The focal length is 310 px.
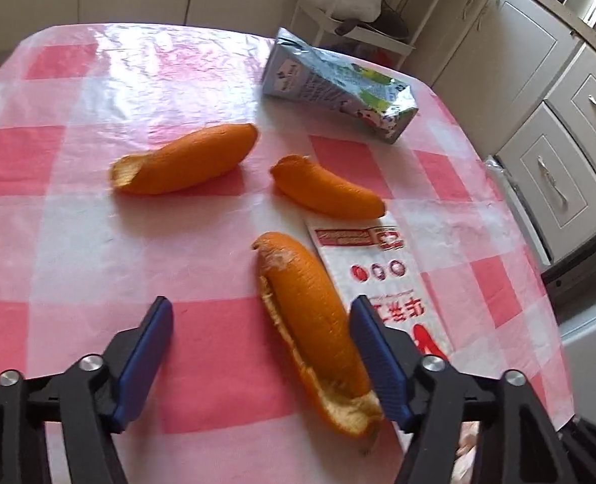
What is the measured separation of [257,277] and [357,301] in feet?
0.17

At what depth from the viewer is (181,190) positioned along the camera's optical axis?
0.15 meters

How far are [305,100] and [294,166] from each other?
0.295 ft

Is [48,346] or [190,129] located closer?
[48,346]

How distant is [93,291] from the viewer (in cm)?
10.9

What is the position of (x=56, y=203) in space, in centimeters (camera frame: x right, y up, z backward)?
(-11.9, 1.7, -11.8)

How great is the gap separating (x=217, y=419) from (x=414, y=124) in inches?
12.14

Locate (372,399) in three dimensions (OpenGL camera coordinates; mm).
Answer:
(32, -64, -112)

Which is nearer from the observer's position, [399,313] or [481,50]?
[399,313]

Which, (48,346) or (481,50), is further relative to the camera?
(481,50)

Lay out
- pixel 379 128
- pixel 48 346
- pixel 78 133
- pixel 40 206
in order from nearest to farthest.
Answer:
pixel 48 346
pixel 40 206
pixel 78 133
pixel 379 128

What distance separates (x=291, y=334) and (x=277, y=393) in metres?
0.03

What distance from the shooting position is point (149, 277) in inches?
4.86

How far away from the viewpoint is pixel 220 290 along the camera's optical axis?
134mm

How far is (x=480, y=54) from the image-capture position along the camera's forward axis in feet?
2.18

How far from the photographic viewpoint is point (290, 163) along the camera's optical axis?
16.3 cm

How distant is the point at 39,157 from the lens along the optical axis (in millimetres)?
123

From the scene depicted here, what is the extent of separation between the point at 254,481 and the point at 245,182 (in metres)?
0.15

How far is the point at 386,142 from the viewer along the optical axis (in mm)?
250

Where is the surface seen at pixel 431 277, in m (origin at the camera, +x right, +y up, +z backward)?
(0.089, -0.024, -0.190)

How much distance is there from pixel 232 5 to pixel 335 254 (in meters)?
0.98

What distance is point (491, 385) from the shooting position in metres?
0.07

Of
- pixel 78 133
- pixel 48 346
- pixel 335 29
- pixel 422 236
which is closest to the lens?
pixel 48 346
